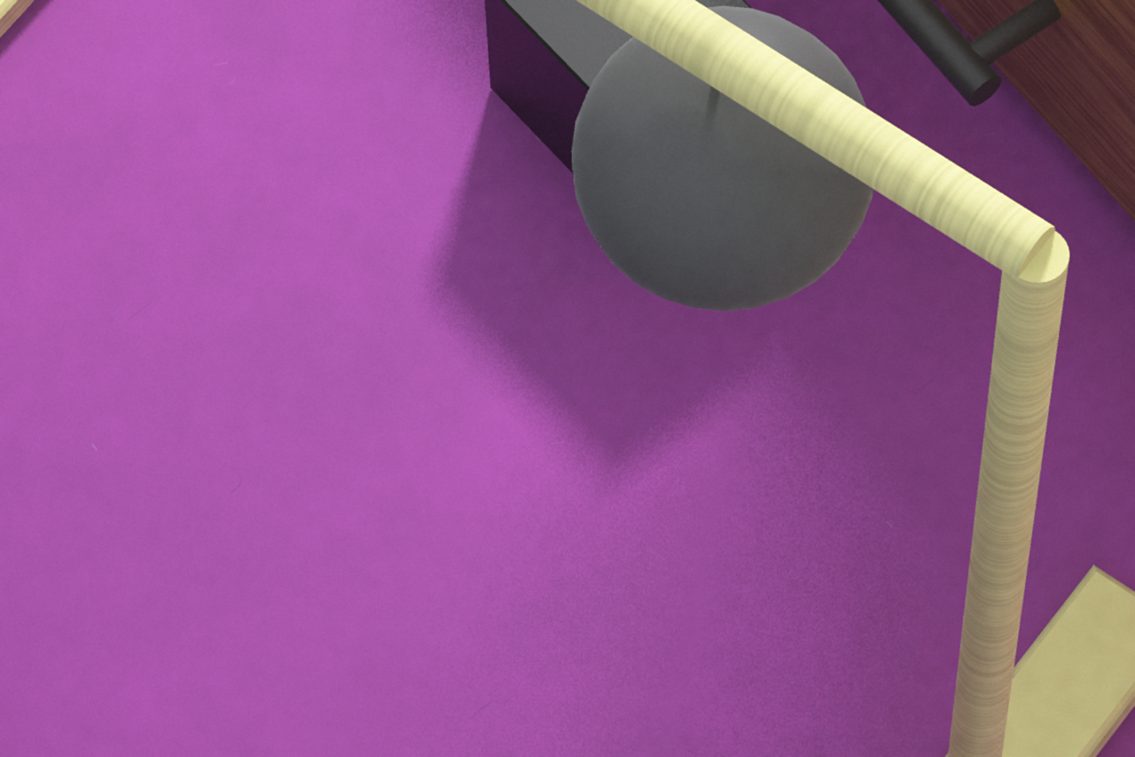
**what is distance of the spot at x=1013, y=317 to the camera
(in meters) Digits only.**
1.11

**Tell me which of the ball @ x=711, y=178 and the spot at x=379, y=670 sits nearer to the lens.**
ball @ x=711, y=178

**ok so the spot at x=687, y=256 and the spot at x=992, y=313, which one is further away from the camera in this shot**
spot at x=992, y=313

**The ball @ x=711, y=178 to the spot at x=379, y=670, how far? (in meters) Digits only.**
0.31

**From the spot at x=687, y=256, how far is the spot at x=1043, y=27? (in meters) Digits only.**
0.29

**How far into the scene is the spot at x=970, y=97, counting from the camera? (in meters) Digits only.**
1.40

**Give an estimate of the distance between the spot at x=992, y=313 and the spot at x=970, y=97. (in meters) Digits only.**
0.08

